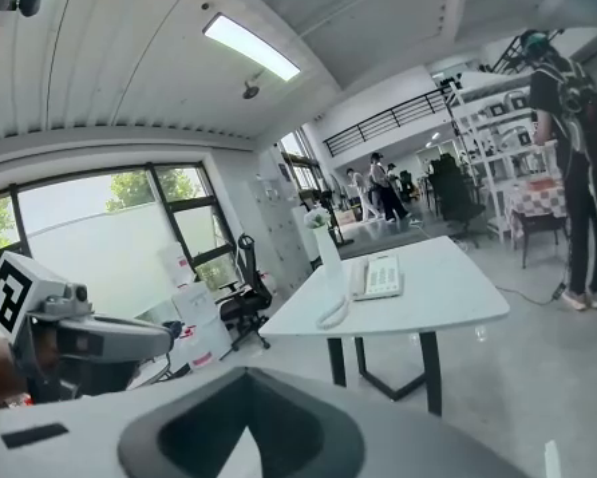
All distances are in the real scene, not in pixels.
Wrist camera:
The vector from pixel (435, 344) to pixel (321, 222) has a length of 0.72m.
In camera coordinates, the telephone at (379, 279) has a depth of 0.66m.
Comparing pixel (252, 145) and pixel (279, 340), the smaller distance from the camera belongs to pixel (279, 340).
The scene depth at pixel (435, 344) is 0.54m.
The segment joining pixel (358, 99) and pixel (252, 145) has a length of 4.75m.
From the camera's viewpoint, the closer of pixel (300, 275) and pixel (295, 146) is pixel (300, 275).
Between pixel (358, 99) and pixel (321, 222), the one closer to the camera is pixel (321, 222).
